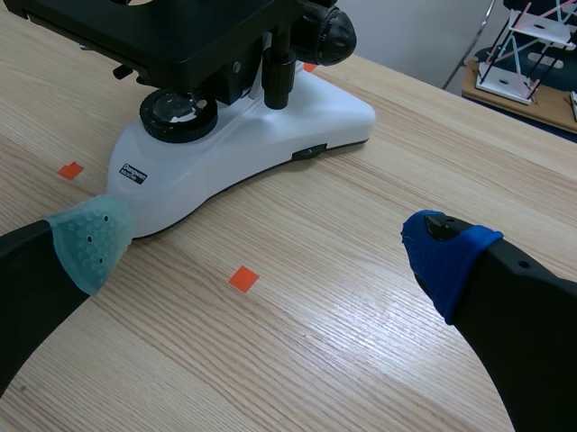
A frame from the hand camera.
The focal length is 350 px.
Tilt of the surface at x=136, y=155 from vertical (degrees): 67°
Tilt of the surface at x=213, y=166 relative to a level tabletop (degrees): 82°
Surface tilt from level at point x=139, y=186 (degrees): 21°
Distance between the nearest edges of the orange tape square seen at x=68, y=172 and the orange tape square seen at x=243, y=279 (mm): 197 mm
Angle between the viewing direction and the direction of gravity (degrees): 34°
